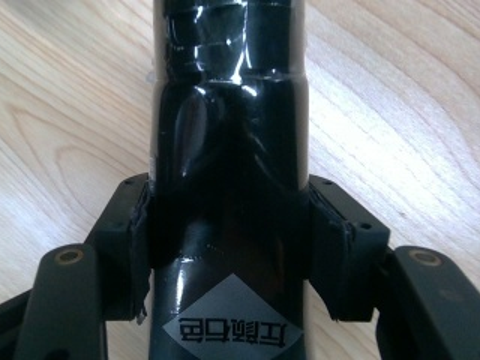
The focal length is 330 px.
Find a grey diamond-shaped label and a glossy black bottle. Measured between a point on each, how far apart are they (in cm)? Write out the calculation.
Grey diamond-shaped label: pixel (230, 327), depth ≈ 7.4 cm
Glossy black bottle: pixel (230, 176), depth ≈ 7.3 cm
Offset across the image ≈ 3.5 cm
Depth offset = 7.4 − 7.3 = 0.1 cm
Total distance = √(offset across the image² + depth offset²) = √(3.5² + 0.1²) = 3.5 cm
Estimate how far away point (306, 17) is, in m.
0.13
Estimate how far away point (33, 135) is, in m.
0.14
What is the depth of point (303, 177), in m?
0.08
